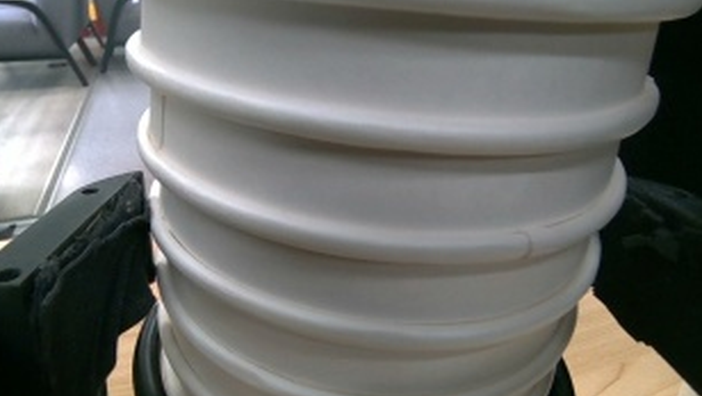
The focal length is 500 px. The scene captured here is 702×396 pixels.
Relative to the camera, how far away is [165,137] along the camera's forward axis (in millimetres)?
62

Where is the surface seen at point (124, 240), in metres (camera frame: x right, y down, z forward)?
(-0.039, 0.007, 0.082)

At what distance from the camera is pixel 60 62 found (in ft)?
10.016

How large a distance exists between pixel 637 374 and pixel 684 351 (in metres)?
0.241

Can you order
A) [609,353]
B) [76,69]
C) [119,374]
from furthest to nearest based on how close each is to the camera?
[76,69]
[609,353]
[119,374]

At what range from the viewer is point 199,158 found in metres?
0.058

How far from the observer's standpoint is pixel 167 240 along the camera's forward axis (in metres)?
0.068

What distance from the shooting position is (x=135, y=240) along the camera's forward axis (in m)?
0.085

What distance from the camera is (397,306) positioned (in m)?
0.058

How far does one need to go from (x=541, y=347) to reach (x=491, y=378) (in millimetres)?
10

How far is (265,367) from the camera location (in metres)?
0.065

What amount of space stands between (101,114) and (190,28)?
270.9 centimetres

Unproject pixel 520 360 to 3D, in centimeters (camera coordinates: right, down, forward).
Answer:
(2.4, 2.3, 7.1)

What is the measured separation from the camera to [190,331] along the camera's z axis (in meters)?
0.069

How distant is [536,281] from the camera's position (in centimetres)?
6.3

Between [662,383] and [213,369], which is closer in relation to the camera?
[213,369]

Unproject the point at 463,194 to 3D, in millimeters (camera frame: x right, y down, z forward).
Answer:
(12, 0, 53)

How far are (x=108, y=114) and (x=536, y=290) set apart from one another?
2.709 meters

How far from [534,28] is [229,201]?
36 millimetres

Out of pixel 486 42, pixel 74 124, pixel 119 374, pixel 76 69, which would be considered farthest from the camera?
pixel 76 69

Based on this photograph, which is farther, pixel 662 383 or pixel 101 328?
pixel 662 383

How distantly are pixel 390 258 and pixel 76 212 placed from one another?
5.4 cm

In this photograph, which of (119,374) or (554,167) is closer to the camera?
(554,167)
